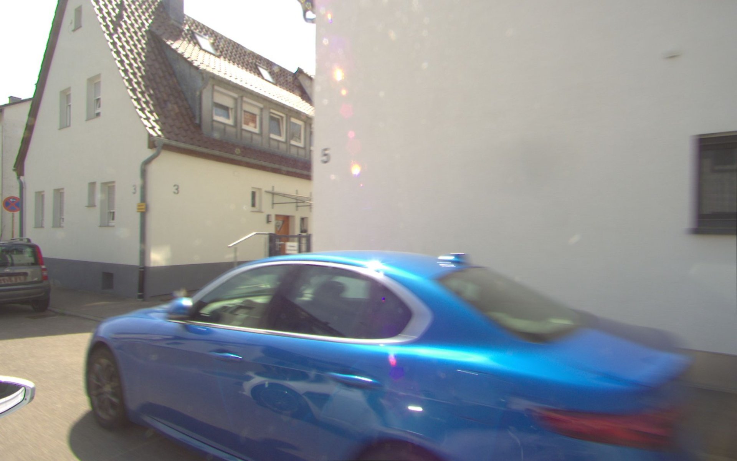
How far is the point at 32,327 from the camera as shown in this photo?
6609 mm

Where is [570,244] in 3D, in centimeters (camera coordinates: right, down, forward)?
(243, 8, 455)

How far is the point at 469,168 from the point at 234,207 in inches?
315

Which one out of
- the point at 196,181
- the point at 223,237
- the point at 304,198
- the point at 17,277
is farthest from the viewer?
the point at 304,198

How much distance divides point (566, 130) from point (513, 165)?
709 millimetres

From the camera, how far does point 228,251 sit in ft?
36.1

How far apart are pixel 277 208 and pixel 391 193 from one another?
7.60 metres

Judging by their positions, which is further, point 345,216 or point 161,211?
point 161,211

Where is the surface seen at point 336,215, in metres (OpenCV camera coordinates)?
(-0.55, -0.36, 6.39)

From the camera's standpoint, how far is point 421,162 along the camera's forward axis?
219 inches

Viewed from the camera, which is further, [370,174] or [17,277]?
[17,277]

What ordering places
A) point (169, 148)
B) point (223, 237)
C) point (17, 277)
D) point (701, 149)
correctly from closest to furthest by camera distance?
point (701, 149), point (17, 277), point (169, 148), point (223, 237)

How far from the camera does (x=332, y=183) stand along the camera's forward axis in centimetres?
644

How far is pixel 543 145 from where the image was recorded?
4.73 metres

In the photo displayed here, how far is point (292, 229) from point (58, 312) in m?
6.91

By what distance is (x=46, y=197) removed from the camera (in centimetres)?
1283

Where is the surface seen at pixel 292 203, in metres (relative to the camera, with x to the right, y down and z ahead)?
(-2.66, -1.14, 13.06)

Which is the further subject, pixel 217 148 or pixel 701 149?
pixel 217 148

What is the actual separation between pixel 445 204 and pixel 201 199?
7.45 m

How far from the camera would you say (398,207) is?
578cm

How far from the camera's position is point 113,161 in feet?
33.3

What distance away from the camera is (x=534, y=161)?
478 centimetres

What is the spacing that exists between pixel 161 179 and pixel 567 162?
8842 millimetres
